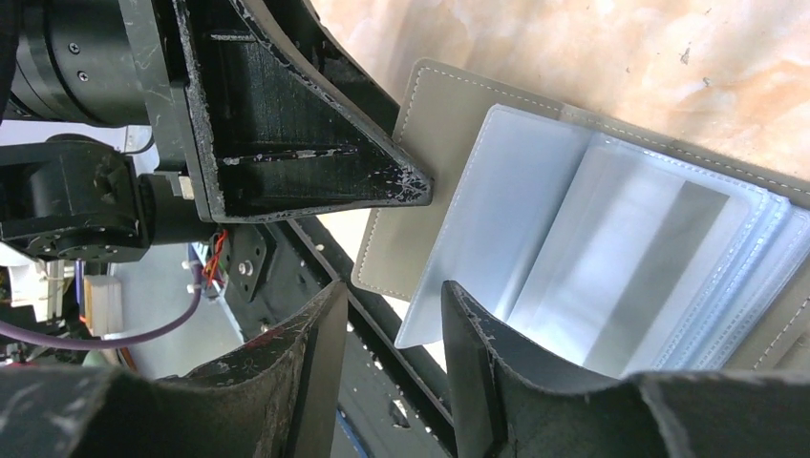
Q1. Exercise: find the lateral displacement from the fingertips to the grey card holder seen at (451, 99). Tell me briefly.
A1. About 2.2 centimetres right, I think.

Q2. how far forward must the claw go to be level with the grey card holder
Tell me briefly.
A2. Estimated 5.9 centimetres.

